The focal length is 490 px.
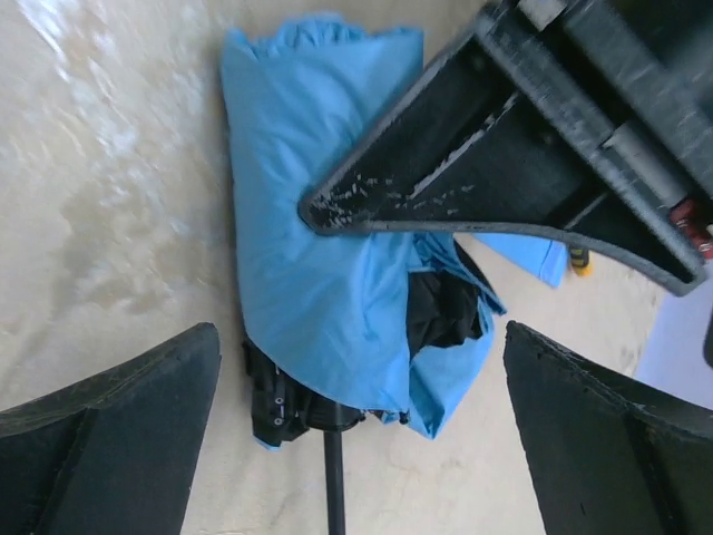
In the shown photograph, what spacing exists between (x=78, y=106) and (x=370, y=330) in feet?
0.392

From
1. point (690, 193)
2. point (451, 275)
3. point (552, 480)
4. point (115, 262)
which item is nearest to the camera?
point (552, 480)

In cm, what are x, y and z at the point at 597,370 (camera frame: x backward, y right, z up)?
(-10.7, 5.4, -2.3)

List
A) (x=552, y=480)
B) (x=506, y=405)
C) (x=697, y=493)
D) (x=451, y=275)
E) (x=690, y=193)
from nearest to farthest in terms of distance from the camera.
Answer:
(x=697, y=493) < (x=552, y=480) < (x=690, y=193) < (x=451, y=275) < (x=506, y=405)

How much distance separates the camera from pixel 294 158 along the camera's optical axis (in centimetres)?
16.7

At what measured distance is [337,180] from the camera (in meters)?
0.159

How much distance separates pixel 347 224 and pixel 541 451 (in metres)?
0.090

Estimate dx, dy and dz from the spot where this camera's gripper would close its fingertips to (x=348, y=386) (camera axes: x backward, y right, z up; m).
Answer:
(-0.017, -0.004, -0.012)

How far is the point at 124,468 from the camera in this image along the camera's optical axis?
0.092 metres

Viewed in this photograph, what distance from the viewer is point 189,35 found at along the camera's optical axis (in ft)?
0.567

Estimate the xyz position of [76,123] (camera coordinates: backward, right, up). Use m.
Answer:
(-0.156, -0.090, 0.046)

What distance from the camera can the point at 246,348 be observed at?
20.7cm

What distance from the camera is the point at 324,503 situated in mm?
254

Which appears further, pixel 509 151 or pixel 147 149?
pixel 147 149

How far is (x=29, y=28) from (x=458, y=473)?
1.069ft

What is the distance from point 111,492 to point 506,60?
0.439 feet

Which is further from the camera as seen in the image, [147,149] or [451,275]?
[451,275]

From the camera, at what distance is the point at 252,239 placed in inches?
6.81

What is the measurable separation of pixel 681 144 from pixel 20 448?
0.154 meters

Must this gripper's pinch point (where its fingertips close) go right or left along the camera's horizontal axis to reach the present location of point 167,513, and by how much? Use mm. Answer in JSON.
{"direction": "left", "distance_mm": 46}

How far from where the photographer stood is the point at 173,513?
4.56 inches

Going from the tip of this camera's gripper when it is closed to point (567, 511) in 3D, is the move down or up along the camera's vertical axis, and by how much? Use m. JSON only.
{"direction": "down", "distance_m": 0.024}

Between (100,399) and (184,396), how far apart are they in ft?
0.101

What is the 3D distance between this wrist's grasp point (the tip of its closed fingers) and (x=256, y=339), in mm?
45

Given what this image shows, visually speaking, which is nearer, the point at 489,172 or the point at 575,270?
the point at 489,172

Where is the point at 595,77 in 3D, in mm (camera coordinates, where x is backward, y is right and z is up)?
(-129, 64, 51)

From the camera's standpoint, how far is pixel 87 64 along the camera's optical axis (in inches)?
6.11
